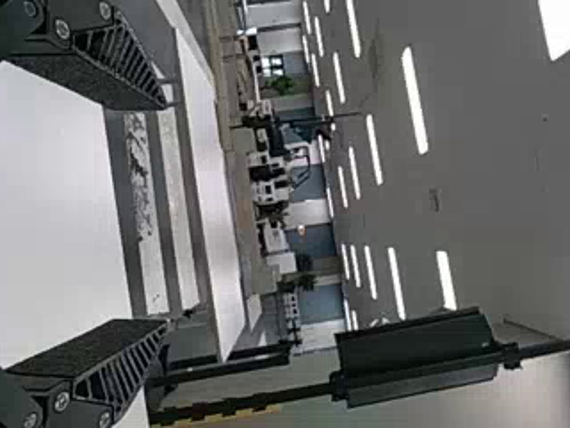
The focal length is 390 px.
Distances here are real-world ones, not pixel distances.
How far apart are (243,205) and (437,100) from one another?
14.418 feet

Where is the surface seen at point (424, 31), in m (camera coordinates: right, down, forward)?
(1.477, -1.930, 3.981)

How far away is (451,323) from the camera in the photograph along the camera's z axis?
5.812 ft

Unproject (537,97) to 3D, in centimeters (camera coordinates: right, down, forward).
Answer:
(160.3, -74.3, 235.7)

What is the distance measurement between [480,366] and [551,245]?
4.215 feet

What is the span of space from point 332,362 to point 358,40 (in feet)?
19.134

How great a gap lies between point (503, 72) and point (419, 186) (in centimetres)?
224.3

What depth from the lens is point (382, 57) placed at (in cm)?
562.6

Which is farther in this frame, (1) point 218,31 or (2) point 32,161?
(1) point 218,31

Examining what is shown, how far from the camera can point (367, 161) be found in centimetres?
751.0

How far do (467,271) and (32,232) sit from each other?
394.5cm

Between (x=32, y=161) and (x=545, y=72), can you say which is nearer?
(x=32, y=161)

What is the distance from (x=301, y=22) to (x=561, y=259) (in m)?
9.210

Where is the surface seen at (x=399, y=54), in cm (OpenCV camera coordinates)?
(147.2, -204.2, 485.1)

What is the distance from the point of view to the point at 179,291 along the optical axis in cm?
327.8

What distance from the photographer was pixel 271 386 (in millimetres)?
2523

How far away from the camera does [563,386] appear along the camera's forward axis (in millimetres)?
2321

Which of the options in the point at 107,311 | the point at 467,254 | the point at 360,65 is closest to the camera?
the point at 107,311

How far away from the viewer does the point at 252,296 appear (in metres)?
7.207

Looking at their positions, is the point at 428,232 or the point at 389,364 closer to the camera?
the point at 389,364

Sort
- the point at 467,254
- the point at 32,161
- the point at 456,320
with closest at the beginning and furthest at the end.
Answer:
the point at 32,161 → the point at 456,320 → the point at 467,254

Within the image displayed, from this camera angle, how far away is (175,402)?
8.155 ft

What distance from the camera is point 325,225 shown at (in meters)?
11.373
